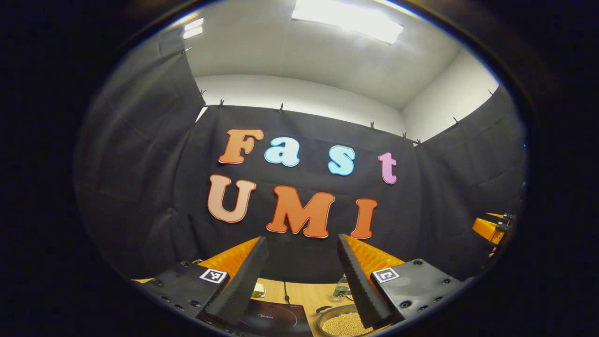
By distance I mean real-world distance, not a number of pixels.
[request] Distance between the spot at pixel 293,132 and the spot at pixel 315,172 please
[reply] My estimate is 406 millimetres.
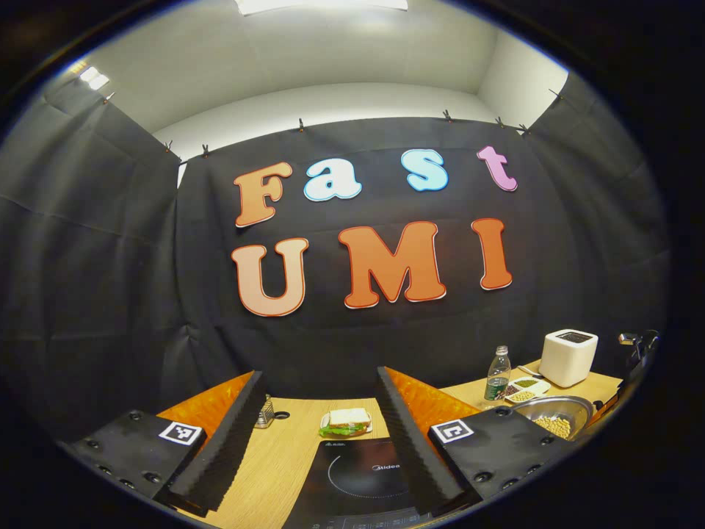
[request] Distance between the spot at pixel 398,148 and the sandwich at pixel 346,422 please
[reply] My estimate is 1172 millimetres.
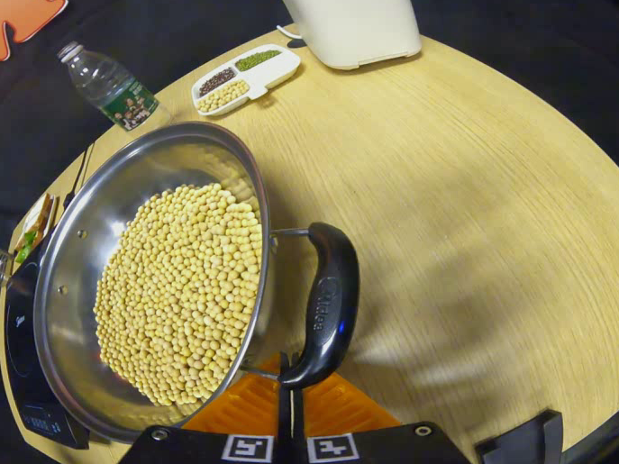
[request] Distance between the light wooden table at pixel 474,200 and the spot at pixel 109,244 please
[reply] My estimate is 329 millimetres.
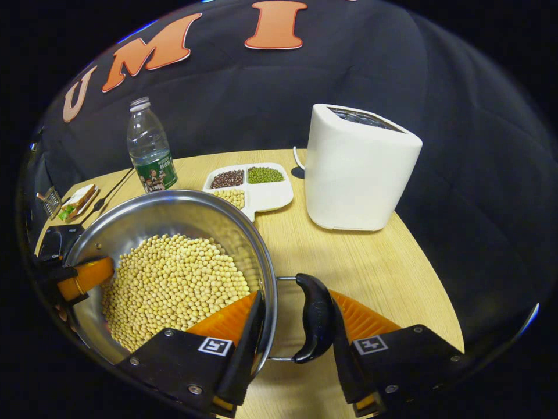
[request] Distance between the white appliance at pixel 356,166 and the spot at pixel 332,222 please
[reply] My estimate is 93 millimetres.
